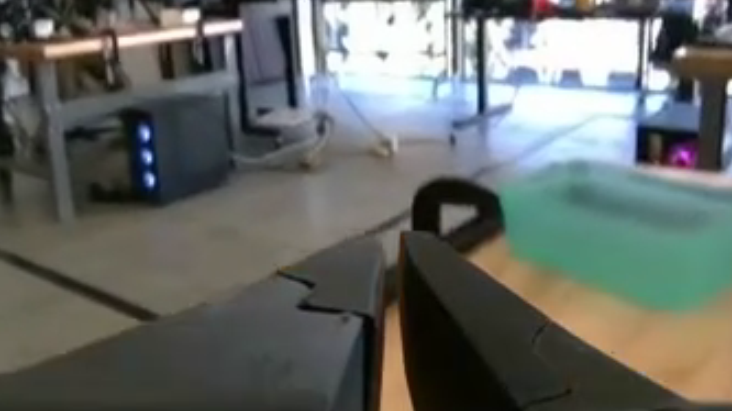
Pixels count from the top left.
(1) the depth at the point at (152, 27)?
(A) 11 feet
(B) 7 feet
Solution: A
(2) Need depth of the point at (245, 185) from the camera.
(A) 7 feet
(B) 12 feet
(C) 4 feet
Solution: B
(3) Estimate the distance from the camera to the point at (223, 256).
(A) 16 feet
(B) 9 feet
(C) 28 feet
Solution: B
(4) Distance of the point at (398, 409) from camera < 0.6 feet?
(A) Yes
(B) No
Solution: B
